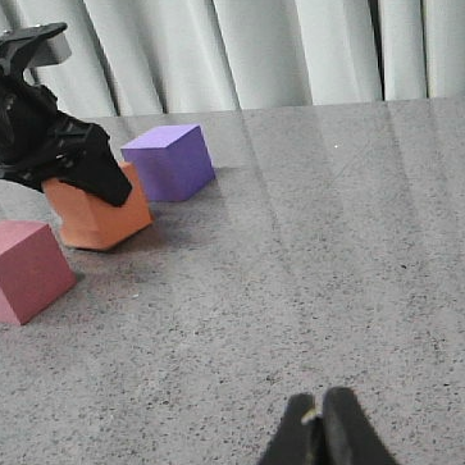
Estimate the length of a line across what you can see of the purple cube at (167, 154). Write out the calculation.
True size ≈ 8.0 cm
Endpoints: (155, 129), (188, 196)
Size in the image = sqrt((188 - 155)^2 + (196 - 129)^2) = 75 px
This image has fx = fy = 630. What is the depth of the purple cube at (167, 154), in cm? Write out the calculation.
Depth = focal length * true size / size in the image = 630 * 8.0 / 75 = 67.2 cm
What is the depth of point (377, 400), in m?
0.344
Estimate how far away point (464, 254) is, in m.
0.447
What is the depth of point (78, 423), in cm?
38.3
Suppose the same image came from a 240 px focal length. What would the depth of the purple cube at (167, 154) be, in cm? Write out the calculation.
Depth = focal length * true size / size in the image = 240 * 8.0 / 75 = 25.6 cm
